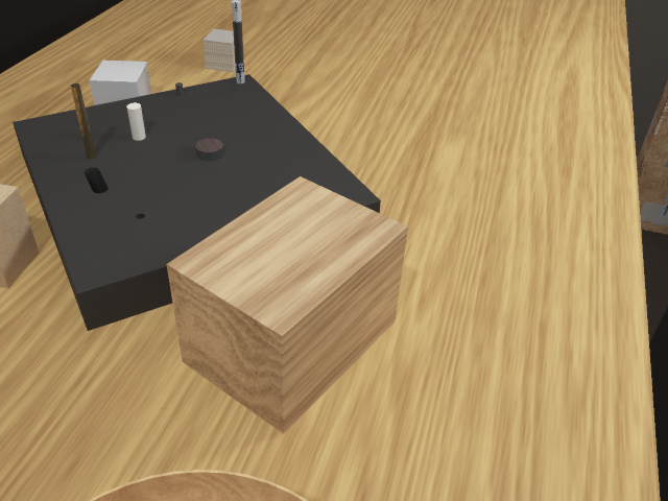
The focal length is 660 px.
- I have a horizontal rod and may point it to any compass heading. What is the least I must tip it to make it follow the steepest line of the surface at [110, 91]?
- ~90°
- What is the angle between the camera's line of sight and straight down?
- ~50°
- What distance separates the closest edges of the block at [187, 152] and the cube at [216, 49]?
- ~7.0 centimeters
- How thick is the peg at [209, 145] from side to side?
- ~1.9 centimeters
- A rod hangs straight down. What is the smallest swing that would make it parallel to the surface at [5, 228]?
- ~0°
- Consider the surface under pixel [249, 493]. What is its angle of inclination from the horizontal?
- ~81°
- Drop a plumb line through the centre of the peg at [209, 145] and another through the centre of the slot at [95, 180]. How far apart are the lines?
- ~8.0 centimeters
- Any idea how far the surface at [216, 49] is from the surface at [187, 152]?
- ~20.2 centimeters
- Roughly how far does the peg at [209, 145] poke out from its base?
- ~0.7 centimeters
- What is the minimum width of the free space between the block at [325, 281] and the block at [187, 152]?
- ~0.7 centimeters
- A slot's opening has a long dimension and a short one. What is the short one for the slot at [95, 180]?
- ~1.0 centimeters
